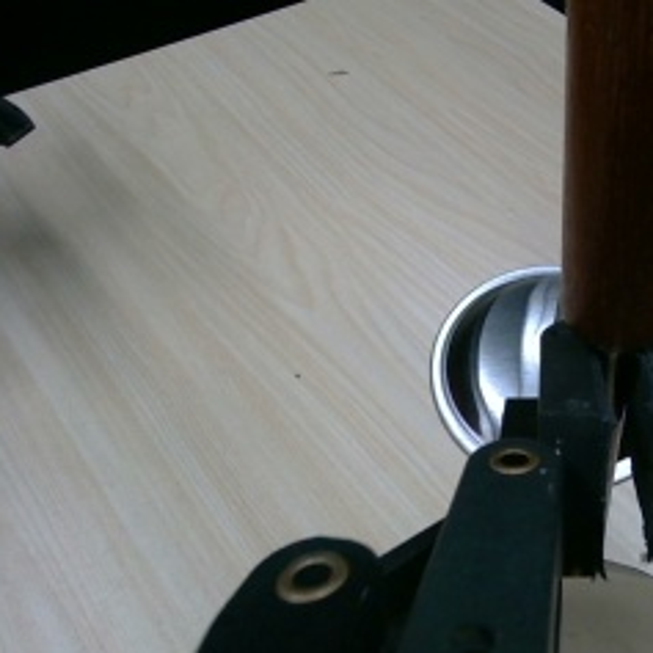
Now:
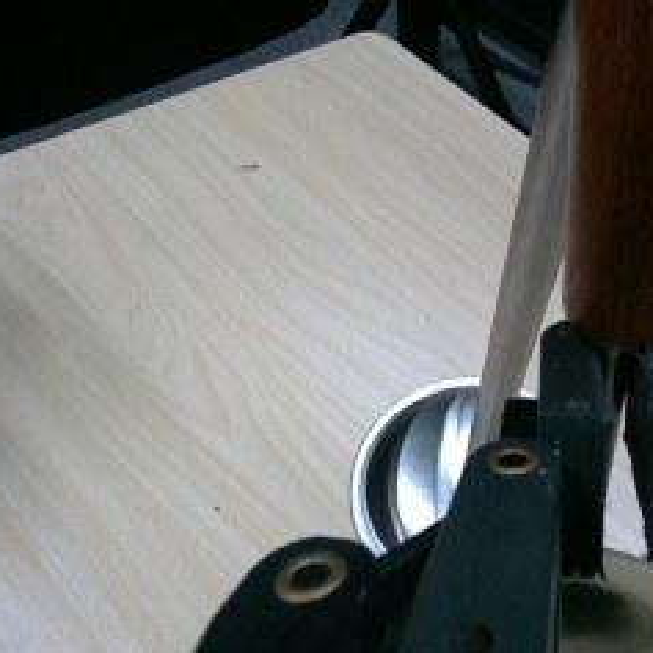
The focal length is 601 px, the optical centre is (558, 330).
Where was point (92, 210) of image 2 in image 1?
[191, 108]
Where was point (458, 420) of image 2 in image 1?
[544, 305]
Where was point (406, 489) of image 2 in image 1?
[488, 368]
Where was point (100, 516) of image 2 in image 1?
[187, 375]
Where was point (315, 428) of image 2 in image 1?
[396, 306]
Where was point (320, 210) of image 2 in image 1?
[406, 111]
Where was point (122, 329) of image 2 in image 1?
[214, 210]
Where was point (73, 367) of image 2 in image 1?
[168, 242]
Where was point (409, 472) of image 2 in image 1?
[491, 350]
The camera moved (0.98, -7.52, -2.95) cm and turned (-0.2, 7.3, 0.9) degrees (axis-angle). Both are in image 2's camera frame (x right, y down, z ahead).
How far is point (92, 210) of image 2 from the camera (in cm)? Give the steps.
In image 1: (191, 108)
Lens distortion: small
Without the rotation = (191, 108) rotated by (0.2, -7.3, -0.9) degrees = (72, 92)
Parallax in y = 92 - 210 = -118 px
Pixels from centre = 92 - 330 = -238 px
Depth = (focal length × move down - pixels from centre × move ahead) / parallax = (601 × (-7.52) - (-238) × (-2.95)) / (-118) = (-4519.52 - 702.1) / (-118) = -5221.62 / (-118) = 44.3 cm
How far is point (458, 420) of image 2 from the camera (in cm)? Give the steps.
In image 1: (544, 305)
Lens distortion: small
Without the rotation = (544, 305) rotated by (0.2, -7.3, -0.9) degrees = (466, 303)
Parallax in y = 303 - 420 = -117 px
Pixels from centre = 303 - 330 = -27 px
Depth = (focal length × move down - pixels from centre × move ahead) / parallax = (601 × (-7.52) - (-27) × (-2.95)) / (-117) = (-4519.52 - 79.65) / (-117) = -4599.17 / (-117) = 39.3 cm
